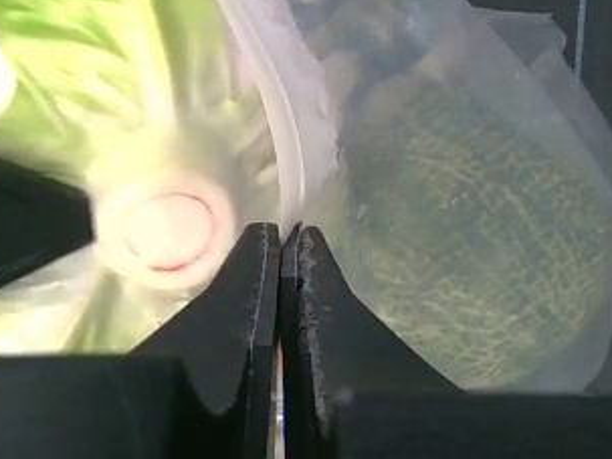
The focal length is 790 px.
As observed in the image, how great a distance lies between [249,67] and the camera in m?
0.170

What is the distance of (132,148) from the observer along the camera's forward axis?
167mm

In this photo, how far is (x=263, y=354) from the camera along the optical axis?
88 mm

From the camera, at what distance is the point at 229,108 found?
17.4 cm

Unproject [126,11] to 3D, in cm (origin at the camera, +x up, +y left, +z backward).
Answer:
(4.5, 3.7, -15.9)

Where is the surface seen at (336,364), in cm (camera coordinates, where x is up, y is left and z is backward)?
(-1.4, -0.3, -8.5)

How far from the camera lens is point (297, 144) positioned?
150 millimetres

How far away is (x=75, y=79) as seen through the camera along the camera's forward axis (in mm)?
159

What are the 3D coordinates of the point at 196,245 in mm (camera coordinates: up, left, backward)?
(-3, 25, -179)

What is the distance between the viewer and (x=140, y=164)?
0.555ft

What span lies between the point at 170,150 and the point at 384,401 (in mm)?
140

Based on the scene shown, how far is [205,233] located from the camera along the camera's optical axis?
17.9 centimetres

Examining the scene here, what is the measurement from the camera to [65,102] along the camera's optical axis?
0.160 metres

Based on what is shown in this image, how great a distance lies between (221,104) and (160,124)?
0.015 m

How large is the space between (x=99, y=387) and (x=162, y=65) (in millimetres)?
134

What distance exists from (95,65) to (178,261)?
47mm
